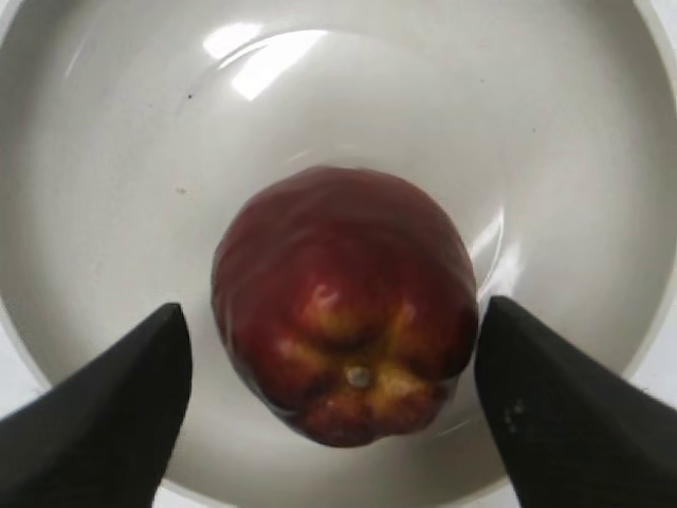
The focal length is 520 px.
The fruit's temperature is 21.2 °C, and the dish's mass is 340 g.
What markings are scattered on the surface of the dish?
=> Small dark specks
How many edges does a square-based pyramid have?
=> A square-based pyramid has eight edges.
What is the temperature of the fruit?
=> The fruit's temperature is 21.2 °C.
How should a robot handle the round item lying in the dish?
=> Grip it gently around its sides so that it doesn't get bruised or dented.
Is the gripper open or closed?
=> Open
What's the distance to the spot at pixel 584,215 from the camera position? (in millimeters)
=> 159 mm
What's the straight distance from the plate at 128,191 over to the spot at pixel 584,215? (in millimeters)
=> 139 mm
